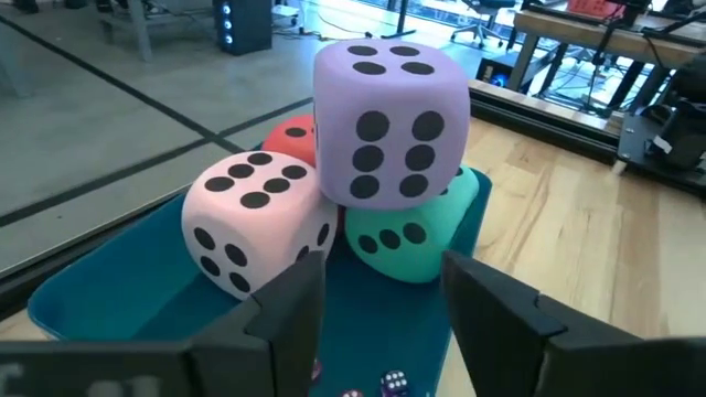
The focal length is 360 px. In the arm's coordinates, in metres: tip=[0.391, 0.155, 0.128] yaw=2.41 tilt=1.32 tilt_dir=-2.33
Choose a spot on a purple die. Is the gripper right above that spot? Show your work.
Purple die: at (393, 110)
Where the gripper would land: below the picture
Gap right in the picture ≈ 0.006 m
Gap up in the picture ≈ 0.087 m
Picture right, in the arm's axes = (cos(yaw), sin(yaw)) = (cos(2.41), sin(2.41)) = (-0.744, 0.668)
Picture up, in the arm's axes = (-sin(yaw), cos(yaw)) = (-0.668, -0.744)
Move = gap right × picture right + gap up × picture up = 0.006 × (-0.744, 0.668) + 0.087 × (-0.668, -0.744) = (-0.063, -0.061) m
New position = tip + move = (0.391, 0.155) + (-0.063, -0.061) = (0.328, 0.094) m
Length of the move = √((-0.063)² + (-0.061)²) = 0.088 m
Lined up (within 0.02 m)? 0.088 ≥ 0.02, so no
